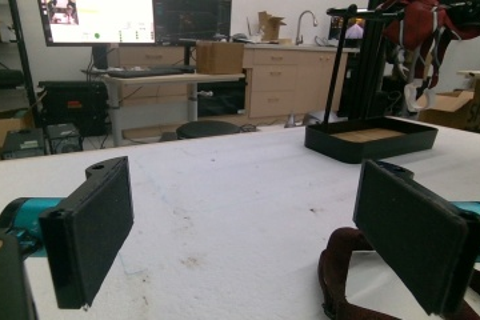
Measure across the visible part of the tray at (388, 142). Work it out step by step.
Real size ≈ 19.9 cm
Edge pixels: (307, 146), (436, 133)
Size in pixels = √((436 - 307)² + (146 - 133)²) = 130 px
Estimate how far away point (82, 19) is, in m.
1.443
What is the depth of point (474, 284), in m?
0.182
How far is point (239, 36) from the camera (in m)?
2.884
